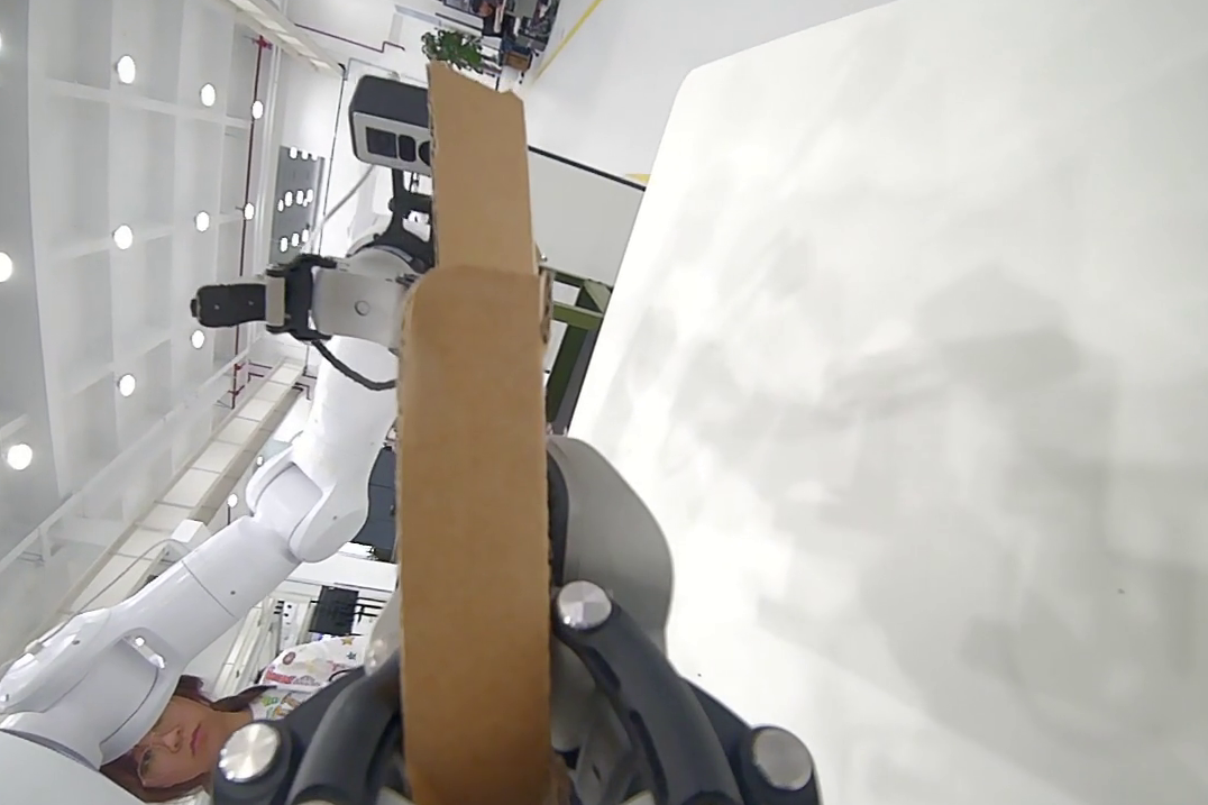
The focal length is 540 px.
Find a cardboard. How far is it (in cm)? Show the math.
Location: (470, 355)
Edge pixels: (398, 447), (543, 444)
Apparent size = √((543 − 398)² + (447 − 444)²) = 145 px
Real size ≈ 2.2 cm
Depth = focal length × real size ÷ apparent size = 540 × 2.2 ÷ 145 = 8.2 cm
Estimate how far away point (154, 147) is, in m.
4.698
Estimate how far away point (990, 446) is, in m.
0.201
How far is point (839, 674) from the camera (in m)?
0.254
